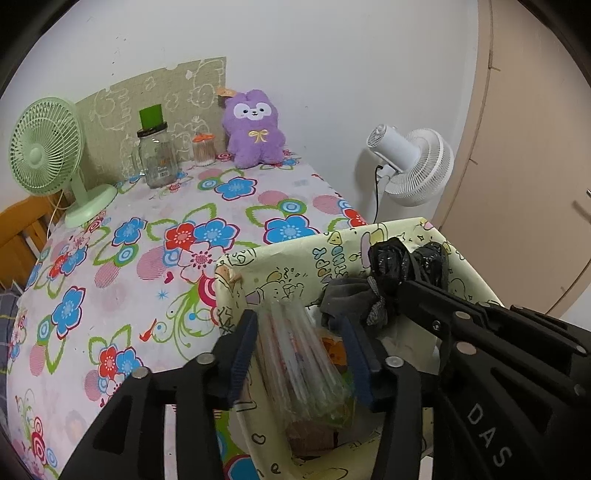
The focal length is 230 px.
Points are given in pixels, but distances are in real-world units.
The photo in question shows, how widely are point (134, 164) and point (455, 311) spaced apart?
710mm

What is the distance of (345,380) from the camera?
0.14 m

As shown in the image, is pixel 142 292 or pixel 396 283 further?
pixel 142 292

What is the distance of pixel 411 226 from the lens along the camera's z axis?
0.637ft

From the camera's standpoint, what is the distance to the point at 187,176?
46.0 cm

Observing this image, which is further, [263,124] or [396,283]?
[263,124]

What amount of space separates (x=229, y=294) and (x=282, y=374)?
5.8cm

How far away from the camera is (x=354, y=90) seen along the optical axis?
1.831 ft

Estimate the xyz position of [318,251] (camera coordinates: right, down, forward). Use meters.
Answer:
(0.016, -0.005, 0.169)

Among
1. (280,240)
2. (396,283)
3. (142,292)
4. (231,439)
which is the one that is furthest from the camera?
(280,240)

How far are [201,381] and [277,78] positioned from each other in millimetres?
666

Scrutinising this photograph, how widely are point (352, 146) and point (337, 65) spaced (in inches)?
11.56

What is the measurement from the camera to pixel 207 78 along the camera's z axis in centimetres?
40.5

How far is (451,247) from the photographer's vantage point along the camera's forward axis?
169 mm

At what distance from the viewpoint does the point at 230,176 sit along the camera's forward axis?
0.45 m

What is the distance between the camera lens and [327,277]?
0.19 m

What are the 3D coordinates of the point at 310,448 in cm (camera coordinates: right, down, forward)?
(0.9, 14.4, 12.8)
